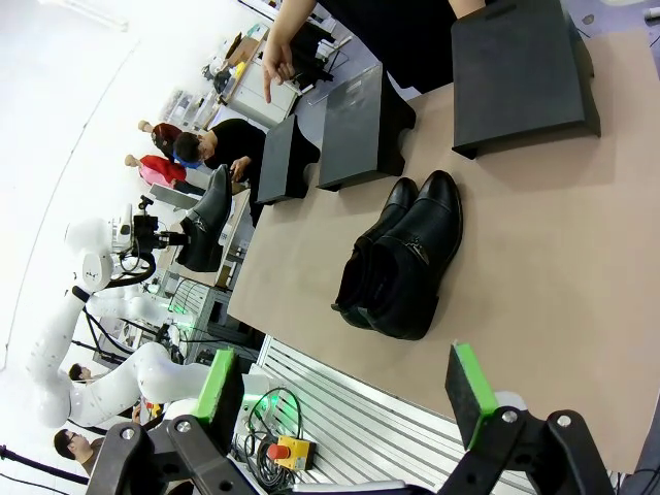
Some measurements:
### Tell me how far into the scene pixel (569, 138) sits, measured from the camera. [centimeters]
The camera's distance to pixel (569, 138) comes out to 42 cm.

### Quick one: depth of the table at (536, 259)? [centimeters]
The table at (536, 259) has a depth from the camera of 41 cm.

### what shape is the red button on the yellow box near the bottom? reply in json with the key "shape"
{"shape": "round"}

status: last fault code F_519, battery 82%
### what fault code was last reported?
F_519

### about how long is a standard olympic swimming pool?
50 metres

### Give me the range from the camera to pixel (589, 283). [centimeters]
The z-distance from the camera to pixel (589, 283) is 35 cm.

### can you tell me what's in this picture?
a sideways view of a workshop or lab where a pair of black ankle boots sits on a tan table by some black stands, with white robot arms and people around.

